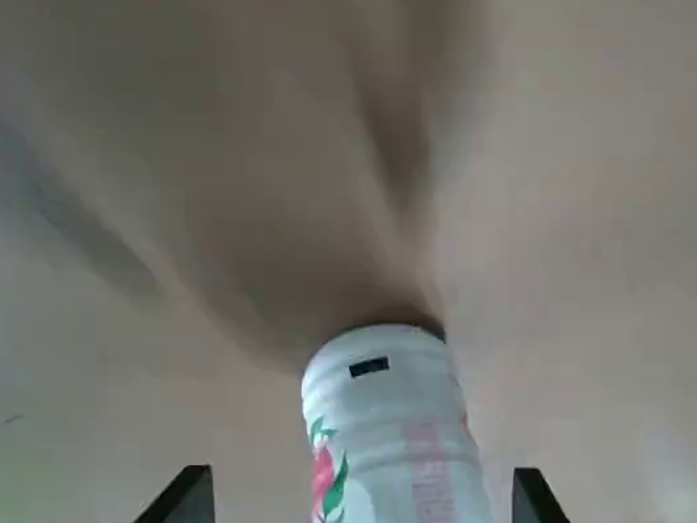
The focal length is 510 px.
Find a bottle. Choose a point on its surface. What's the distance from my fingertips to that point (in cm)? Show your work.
Where the fingertips would meet: at (366, 475), depth ≈ 15.6 cm
Bottle: at (399, 485), depth ≈ 15.8 cm
Forward = object depth − fingertip depth = 15.8 − 15.6 = 0.2 cm
Right of the fingertips ≈ 1.0 cm
Down from the fingertips ≈ 0.4 cm
Straight-line distance = √(forward² + right² + down²) = √(0.2² + 1.0² + 0.4²) = 1.1 cm
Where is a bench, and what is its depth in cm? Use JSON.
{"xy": [654, 291], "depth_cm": 21.3}
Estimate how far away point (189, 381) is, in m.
0.206
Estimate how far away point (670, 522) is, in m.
0.633
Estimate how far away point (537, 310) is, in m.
0.209
